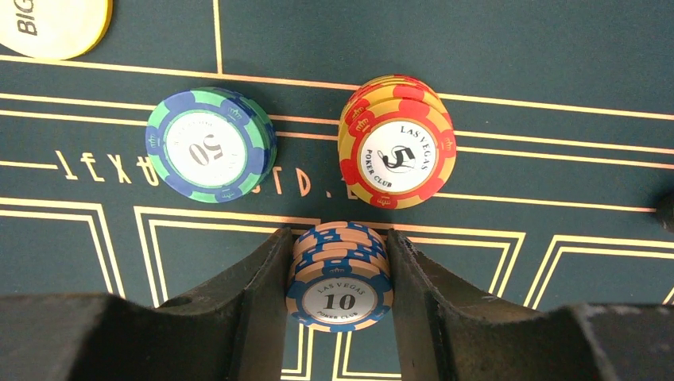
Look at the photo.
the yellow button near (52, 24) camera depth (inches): 4.3
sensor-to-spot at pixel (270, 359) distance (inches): 4.2
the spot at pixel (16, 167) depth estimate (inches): 5.3
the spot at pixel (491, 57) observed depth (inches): 4.7
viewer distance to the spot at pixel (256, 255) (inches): 4.3
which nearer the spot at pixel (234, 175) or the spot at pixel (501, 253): spot at pixel (234, 175)
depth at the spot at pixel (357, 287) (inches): 4.9
